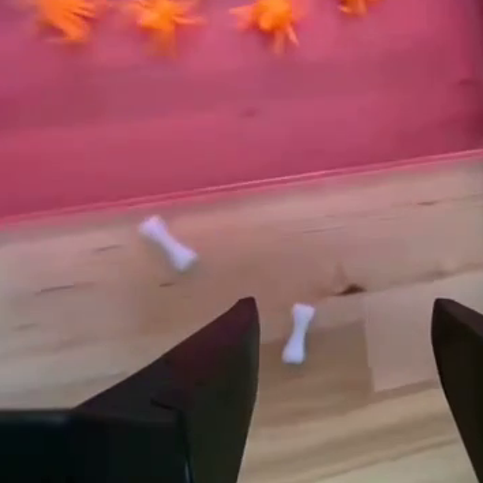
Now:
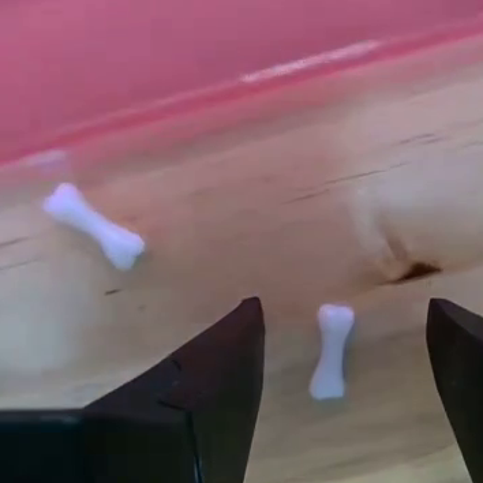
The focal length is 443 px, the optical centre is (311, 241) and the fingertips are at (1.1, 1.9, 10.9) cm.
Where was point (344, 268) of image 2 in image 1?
[308, 283]
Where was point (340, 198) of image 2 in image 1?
[311, 242]
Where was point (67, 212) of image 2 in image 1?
[152, 233]
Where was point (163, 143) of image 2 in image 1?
[217, 200]
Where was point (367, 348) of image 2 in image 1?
[320, 333]
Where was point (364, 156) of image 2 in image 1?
[325, 220]
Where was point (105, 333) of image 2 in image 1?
[157, 311]
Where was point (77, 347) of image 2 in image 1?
[137, 318]
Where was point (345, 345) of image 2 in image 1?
[307, 330]
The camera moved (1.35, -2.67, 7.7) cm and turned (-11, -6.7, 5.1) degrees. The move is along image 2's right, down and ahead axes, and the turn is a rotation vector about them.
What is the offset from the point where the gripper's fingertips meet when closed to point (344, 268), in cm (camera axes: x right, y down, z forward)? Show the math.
In image 1: (308, 283)
Lens distortion: small
Corrected for the turn = (308, 283) rotated by (11, 6.7, -5.1) degrees = (360, 195)
Parallax in y = 195 - 268 = -73 px
Pixels from centre = 195 - 241 = -46 px
Depth = (focal length * move down - pixels from centre * move ahead) / parallax = (443 * (-2.67) - (-46) * 7.7) / (-73) = (-1182.81 - (-354.2)) / (-73) = -828.61 / (-73) = 11.4 cm
Right of the camera = (x - centre x) * depth / focal length = (344 - 311) * 11.4 / 443 = 0.8 cm
Down from the camera = (y - centre y) * depth / focal length = (268 - 241) * 11.4 / 443 = 0.7 cm
Offset = (right, down, depth) - fingertips = (0.8, 0.7, 11.4) - (1.1, 1.9, 10.9) = (-0.3, -1.2, 0.5) cm
Between the fingers? maybe
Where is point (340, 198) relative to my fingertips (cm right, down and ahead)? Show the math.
In image 1: (311, 242)
Lens distortion: small
Corrected for the turn = (311, 242) rotated by (11, 6.7, -5.1) degrees = (360, 153)
Parallax in y = 153 - 198 = -45 px
Pixels from centre = 153 - 241 = -88 px
Depth = (focal length * move down - pixels from centre * move ahead) / parallax = (443 * (-2.67) - (-88) * 7.7) / (-45) = (-1182.81 - (-677.6)) / (-45) = -505.21 / (-45) = 11.2 cm
Right of the camera = (x - centre x) * depth / focal length = (340 - 311) * 11.2 / 443 = 0.7 cm
Down from the camera = (y - centre y) * depth / focal length = (198 - 241) * 11.2 / 443 = -1.1 cm
Offset = (right, down, depth) - fingertips = (0.7, -1.1, 11.2) - (1.1, 1.9, 10.9) = (-0.4, -3.0, 0.3) cm
Between the fingers? no
